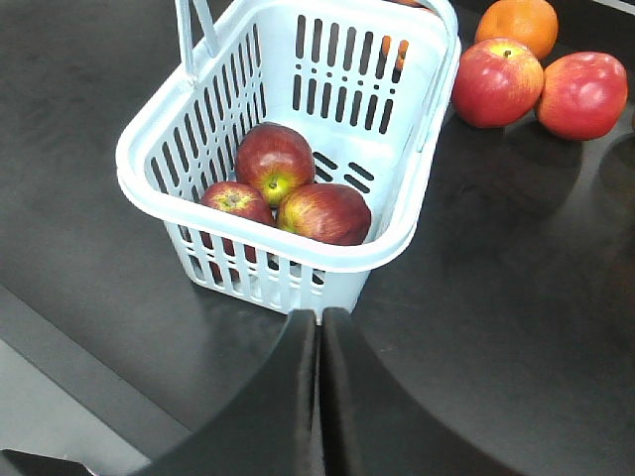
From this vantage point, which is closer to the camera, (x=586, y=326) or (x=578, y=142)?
(x=586, y=326)

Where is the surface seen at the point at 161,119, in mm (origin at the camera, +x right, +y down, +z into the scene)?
(-105, -71, 329)

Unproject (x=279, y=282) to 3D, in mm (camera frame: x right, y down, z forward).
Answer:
(-27, 40, 341)

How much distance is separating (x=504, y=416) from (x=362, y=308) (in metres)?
0.130

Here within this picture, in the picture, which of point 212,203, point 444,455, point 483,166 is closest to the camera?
point 444,455

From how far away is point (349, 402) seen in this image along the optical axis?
7.7cm

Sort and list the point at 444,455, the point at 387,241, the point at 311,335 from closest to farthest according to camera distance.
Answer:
the point at 444,455, the point at 311,335, the point at 387,241

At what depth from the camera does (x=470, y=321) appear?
41.0 centimetres

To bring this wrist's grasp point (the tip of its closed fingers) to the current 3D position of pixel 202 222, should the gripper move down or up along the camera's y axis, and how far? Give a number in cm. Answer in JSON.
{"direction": "up", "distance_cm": 3.1}

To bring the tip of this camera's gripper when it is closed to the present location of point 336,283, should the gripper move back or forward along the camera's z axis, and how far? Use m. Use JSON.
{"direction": "forward", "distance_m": 0.192}

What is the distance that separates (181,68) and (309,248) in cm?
17.0

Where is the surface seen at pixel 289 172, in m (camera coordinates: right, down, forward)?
(-0.025, -0.045, 0.414)

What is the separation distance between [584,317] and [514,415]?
11.6cm

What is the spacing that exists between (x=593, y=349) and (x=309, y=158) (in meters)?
0.282

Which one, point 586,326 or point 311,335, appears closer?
point 311,335

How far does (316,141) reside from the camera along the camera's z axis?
52.2 centimetres

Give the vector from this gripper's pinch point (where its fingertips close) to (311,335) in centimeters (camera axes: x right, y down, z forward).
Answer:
(-0.2, -0.7, -2.0)

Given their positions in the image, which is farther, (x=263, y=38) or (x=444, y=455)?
(x=263, y=38)

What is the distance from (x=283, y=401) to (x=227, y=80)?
0.366 m

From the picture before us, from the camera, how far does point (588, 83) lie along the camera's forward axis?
0.490m

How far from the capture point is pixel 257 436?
67mm

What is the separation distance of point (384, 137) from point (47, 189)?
12.89 inches

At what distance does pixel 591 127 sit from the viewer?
49.8 centimetres

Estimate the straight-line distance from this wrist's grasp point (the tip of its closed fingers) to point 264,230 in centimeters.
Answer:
16.2

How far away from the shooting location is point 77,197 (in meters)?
0.456

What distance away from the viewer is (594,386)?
0.386 metres

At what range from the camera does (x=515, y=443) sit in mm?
356
